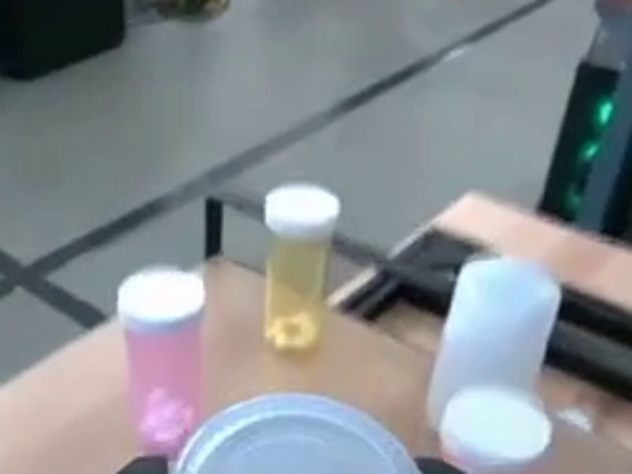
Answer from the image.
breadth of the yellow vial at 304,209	2.2cm
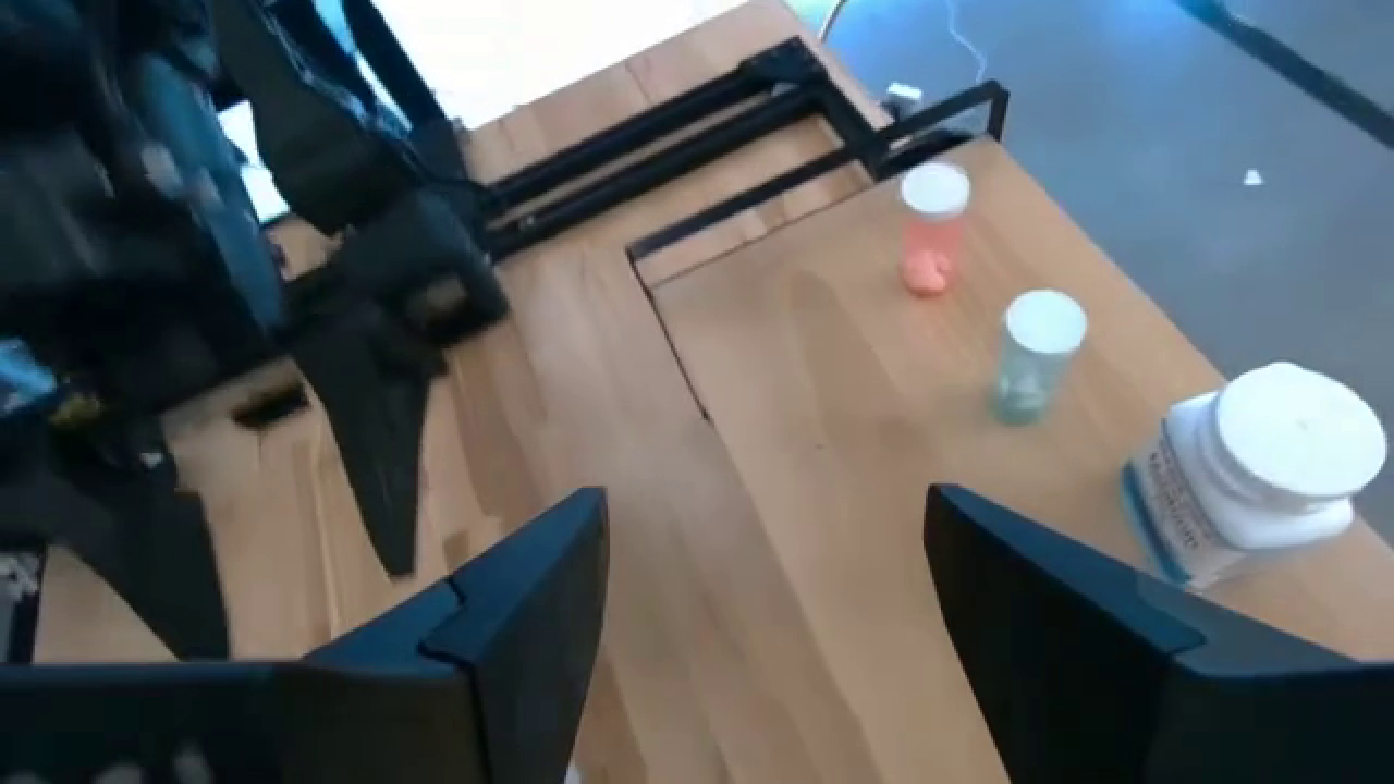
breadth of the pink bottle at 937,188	2.2cm
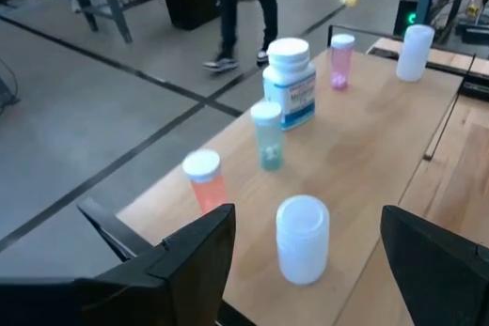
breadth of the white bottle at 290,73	5.2cm
